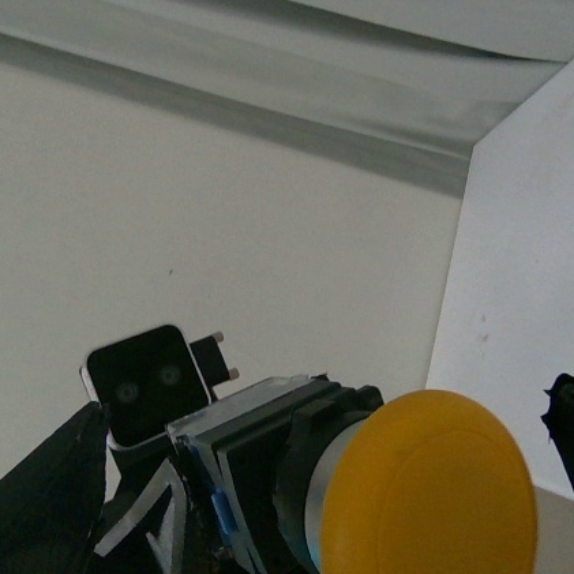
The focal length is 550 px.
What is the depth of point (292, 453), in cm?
10.6
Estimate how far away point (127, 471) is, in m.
0.188
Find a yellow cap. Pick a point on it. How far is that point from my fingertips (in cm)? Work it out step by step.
Where the fingertips would meet: at (305, 404), depth ≈ 10.0 cm
Yellow cap: at (434, 507), depth ≈ 7.3 cm
Forward = object depth - fingertip depth = 7.3 - 10.0 = -2.7 cm
Right of the fingertips ≈ 1.5 cm
Down from the fingertips ≈ 0.8 cm
Straight-line distance = sqrt(forward^2 + right^2 + down^2) = sqrt((-2.7)^2 + 1.5^2 + 0.8^2) = 3.2 cm
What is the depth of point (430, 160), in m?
0.850
